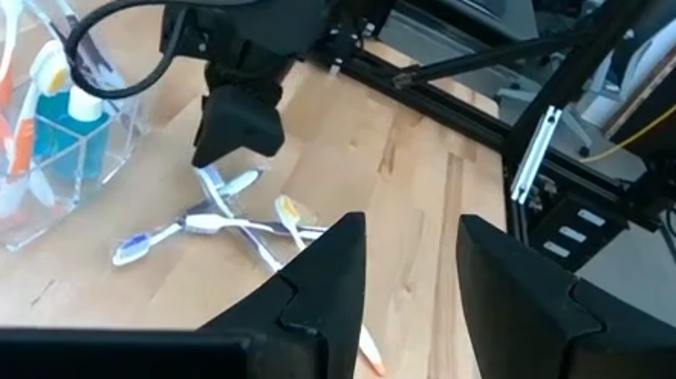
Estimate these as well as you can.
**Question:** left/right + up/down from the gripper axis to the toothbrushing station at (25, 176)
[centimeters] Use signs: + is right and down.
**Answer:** [-23.7, 7.4]

